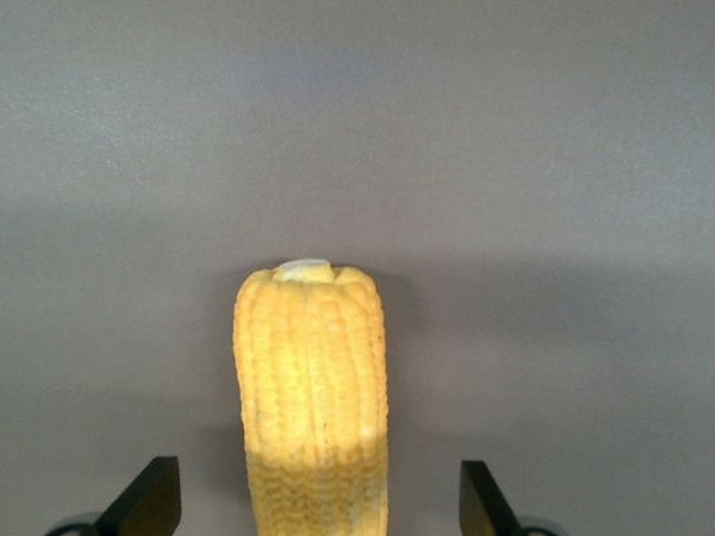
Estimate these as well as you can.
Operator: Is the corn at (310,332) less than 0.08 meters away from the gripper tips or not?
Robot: yes
